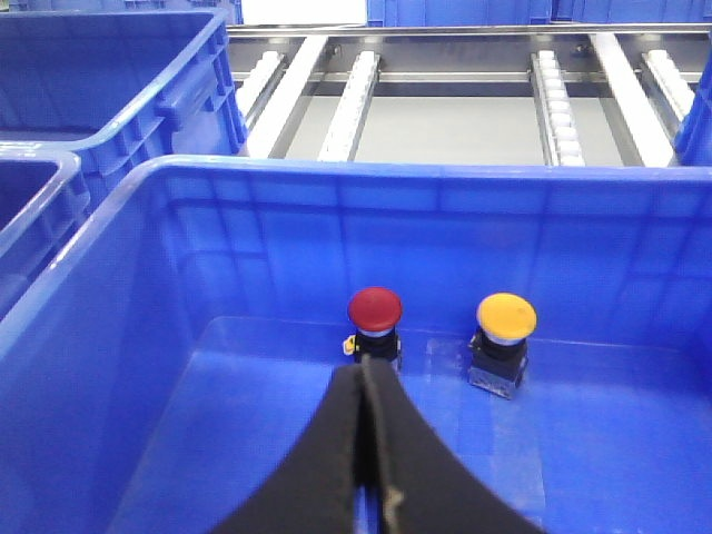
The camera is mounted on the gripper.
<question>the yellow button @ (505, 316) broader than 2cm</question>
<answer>Yes.</answer>
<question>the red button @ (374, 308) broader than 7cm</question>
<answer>No.</answer>
